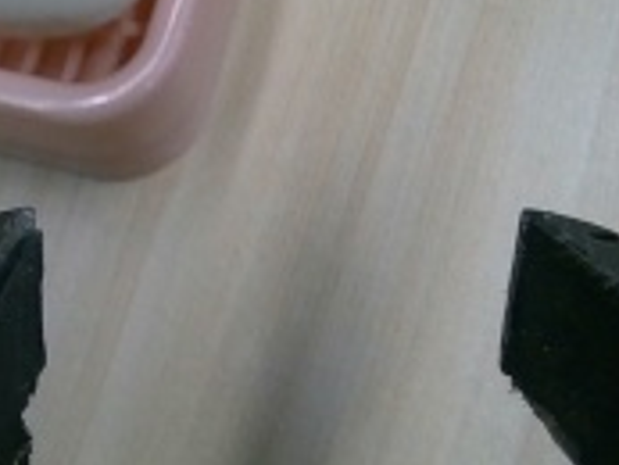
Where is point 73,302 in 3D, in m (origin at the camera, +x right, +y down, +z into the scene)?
(-0.049, 0.015, 0.158)

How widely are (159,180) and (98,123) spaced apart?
1.18 inches

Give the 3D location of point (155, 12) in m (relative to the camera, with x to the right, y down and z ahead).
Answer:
(-0.028, -0.040, 0.138)

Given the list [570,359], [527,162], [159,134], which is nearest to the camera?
[570,359]

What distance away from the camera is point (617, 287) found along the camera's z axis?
84mm

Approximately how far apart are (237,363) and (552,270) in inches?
3.14

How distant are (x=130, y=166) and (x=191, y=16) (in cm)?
3.5

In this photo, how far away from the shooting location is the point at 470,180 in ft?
0.553

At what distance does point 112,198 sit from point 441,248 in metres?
0.070

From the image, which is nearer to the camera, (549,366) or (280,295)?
(549,366)

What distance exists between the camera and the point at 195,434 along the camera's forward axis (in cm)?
15.5

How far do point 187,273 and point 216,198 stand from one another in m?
0.017

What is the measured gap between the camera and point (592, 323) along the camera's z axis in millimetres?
88

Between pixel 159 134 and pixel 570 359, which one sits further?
pixel 159 134

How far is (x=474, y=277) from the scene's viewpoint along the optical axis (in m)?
0.164

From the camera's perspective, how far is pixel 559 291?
0.304 ft

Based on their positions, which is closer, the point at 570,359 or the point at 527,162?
the point at 570,359

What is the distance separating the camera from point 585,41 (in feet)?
0.580

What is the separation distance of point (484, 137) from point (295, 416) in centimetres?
7.1

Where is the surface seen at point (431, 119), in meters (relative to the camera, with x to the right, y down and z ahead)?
(0.025, -0.024, 0.171)

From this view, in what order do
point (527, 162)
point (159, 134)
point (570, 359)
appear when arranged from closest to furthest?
point (570, 359) → point (159, 134) → point (527, 162)

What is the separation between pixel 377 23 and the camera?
0.174m

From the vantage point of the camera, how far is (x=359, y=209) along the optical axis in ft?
0.544
